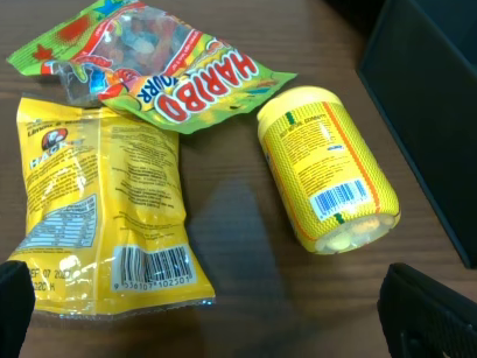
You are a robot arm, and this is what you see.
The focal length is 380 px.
Query: The Haribo bag at column 132, row 60 is to the right of the end effector, true? Reply YES or NO.
Result: NO
Query: What's the along-axis gap between the gripper tips and the Haribo bag at column 132, row 60 in centimeters?
Result: 22.7
Query: Gripper frame: the Haribo bag at column 132, row 60's up/down offset from the tool axis in centimeters? Positive means up.
Result: 0.4
